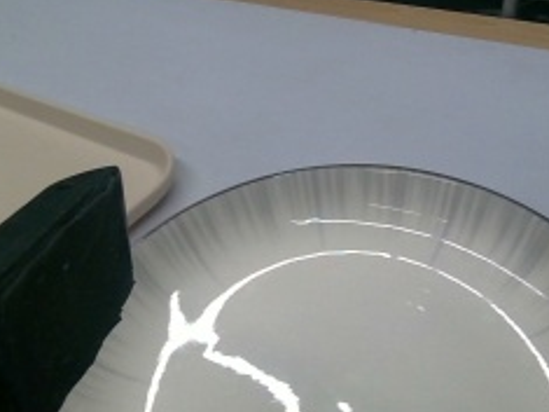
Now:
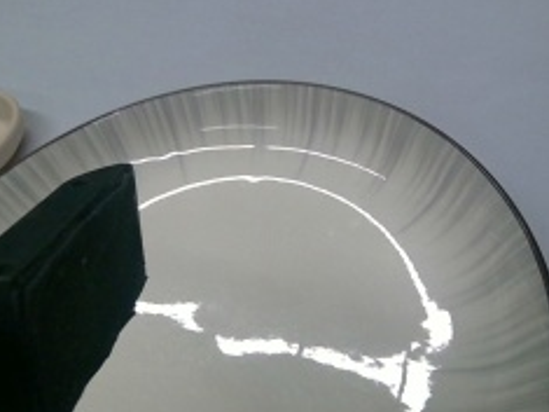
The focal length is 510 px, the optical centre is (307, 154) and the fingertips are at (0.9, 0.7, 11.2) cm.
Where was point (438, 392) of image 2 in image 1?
out of view
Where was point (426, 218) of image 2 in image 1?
out of view
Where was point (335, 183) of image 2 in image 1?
[468, 275]
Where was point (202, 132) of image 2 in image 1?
[343, 205]
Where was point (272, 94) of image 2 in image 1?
[414, 182]
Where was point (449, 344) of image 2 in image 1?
out of view
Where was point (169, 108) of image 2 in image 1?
[317, 180]
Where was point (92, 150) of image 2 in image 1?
[245, 208]
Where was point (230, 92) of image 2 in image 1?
[375, 174]
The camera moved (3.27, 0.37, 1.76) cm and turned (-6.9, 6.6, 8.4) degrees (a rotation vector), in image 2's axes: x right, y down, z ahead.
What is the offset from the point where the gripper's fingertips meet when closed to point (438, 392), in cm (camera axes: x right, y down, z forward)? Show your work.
In image 1: out of view, so can't triangulate
Depth by eye ~ 13.4 cm
Right of the camera = (x - centre x) * depth / focal length = (438 - 307) * 13.4 / 510 = 3.4 cm
Down from the camera = (y - centre y) * depth / focal length = (392 - 154) * 13.4 / 510 = 6.3 cm
From the fingertips = (right, down, depth) - fingertips = (3.4, 6.3, 13.4) - (0.9, 0.7, 11.2) = (2.5, 5.6, 2.2) cm
Between the fingers? no
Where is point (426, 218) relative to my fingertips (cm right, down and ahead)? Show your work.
In image 1: out of view, so can't triangulate
Depth by eye ~ 16.4 cm
Right of the camera = (x - centre x) * depth / focal length = (426 - 307) * 16.4 / 510 = 3.8 cm
Down from the camera = (y - centre y) * depth / focal length = (218 - 154) * 16.4 / 510 = 2.1 cm
From the fingertips = (right, down, depth) - fingertips = (3.8, 2.1, 16.4) - (0.9, 0.7, 11.2) = (2.9, 1.4, 5.2) cm
Between the fingers? no
